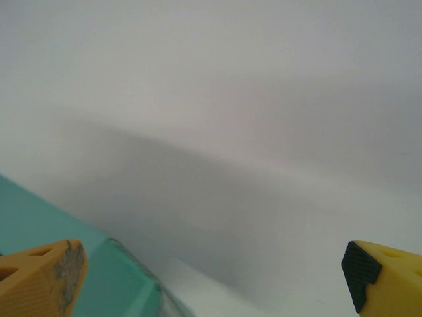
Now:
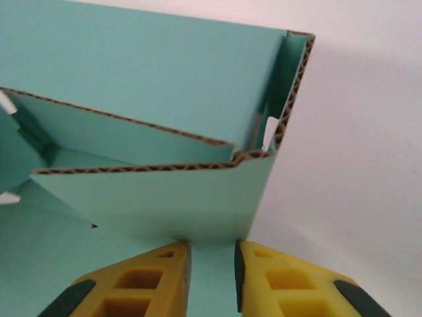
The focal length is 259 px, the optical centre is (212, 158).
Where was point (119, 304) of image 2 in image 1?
on the gripper
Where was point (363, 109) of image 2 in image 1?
[231, 137]
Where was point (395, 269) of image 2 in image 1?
[261, 233]
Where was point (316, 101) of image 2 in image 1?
[203, 138]
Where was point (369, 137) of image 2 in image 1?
[237, 154]
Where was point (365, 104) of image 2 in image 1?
[232, 133]
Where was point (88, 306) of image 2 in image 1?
on the gripper
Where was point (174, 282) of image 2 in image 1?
on the gripper
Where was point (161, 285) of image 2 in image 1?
on the gripper
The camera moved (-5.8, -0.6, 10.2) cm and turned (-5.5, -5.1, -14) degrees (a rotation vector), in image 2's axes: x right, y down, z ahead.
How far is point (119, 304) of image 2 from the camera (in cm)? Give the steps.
Same point in image 1: it moves with the camera, so can't triangulate
Depth by eye ≈ 6.0 cm
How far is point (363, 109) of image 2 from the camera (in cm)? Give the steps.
Same point in image 1: (231, 137)
Lens distortion: small
Without the rotation = (231, 137) rotated by (5.5, 5.1, 14) degrees = (262, 120)
Parallax in x = 262 - 363 = -101 px
Pixels from centre = 262 - 212 = 50 px
Depth = (focal length × move right - pixels from centre × move ahead) / parallax = (259 × (-5.8) - 50 × 10.2) / (-101) = (-1502.2 - 510) / (-101) = -2012.2 / (-101) = 19.9 cm
